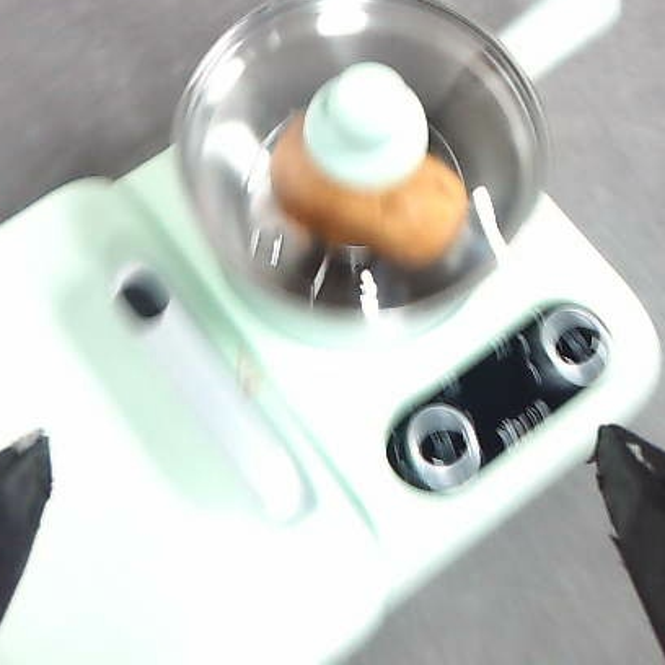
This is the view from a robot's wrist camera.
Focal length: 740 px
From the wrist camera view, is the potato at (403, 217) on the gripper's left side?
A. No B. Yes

A. No

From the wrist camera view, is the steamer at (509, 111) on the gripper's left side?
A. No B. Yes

A. No

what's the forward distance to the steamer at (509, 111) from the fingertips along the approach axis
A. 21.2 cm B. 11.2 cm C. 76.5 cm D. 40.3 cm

A. 21.2 cm

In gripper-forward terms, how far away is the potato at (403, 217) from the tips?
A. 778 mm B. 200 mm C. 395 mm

B. 200 mm

